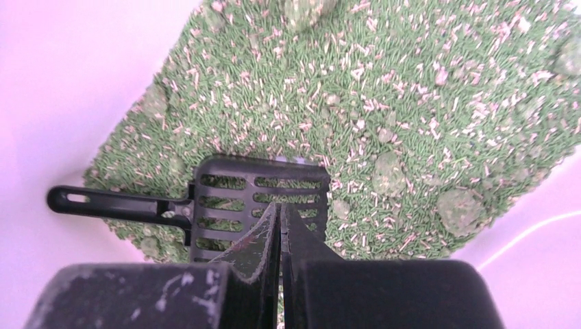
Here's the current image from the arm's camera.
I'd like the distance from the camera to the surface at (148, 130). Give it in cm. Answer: 24.0 centimetres
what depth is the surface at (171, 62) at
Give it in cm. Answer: 22.5 centimetres
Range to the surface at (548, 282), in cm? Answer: 18.7 centimetres
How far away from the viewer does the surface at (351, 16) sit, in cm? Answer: 20.3 centimetres
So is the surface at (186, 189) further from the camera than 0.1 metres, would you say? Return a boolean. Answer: true
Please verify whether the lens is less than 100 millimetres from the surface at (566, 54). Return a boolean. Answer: false
